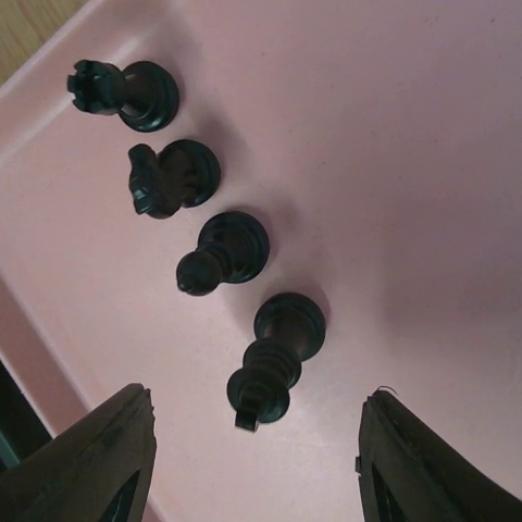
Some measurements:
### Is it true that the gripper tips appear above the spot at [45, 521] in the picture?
yes

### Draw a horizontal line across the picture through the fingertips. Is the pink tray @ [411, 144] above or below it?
above

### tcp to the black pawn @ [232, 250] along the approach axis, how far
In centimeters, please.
2.5 cm

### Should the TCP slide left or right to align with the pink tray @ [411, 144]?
right

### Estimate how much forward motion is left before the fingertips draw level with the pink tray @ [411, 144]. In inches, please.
1.2 in

